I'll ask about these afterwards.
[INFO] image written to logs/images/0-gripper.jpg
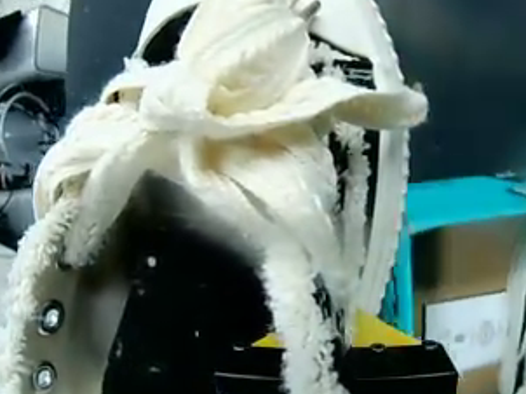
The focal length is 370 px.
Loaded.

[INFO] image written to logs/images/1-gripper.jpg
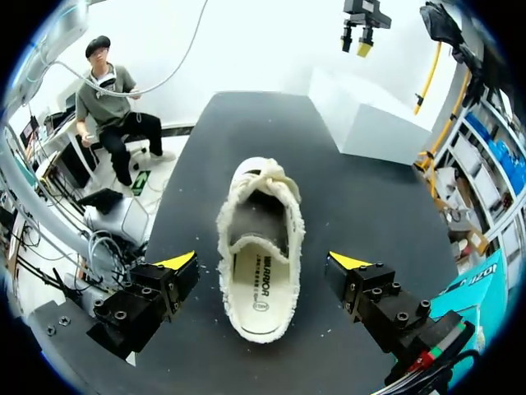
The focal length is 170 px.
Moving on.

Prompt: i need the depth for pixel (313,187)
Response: About 31.4 cm from the camera.

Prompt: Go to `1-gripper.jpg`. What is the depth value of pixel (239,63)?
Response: The camera is 114.7 cm from pixel (239,63).

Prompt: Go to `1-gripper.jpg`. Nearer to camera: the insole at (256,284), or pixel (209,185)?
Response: The closer one is the insole at (256,284).

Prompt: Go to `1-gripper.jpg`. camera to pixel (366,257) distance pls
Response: I'd estimate 23.1 cm.

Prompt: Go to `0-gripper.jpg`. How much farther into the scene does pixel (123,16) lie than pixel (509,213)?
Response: It's 18.9 cm deeper.

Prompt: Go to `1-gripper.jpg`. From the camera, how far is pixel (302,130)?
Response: Approximately 43.5 cm.

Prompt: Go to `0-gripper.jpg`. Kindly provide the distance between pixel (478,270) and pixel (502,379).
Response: The distance is about 17.7 cm.

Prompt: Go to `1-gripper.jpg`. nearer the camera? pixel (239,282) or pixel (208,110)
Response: Closer: pixel (239,282)

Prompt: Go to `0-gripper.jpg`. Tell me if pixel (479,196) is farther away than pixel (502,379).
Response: no

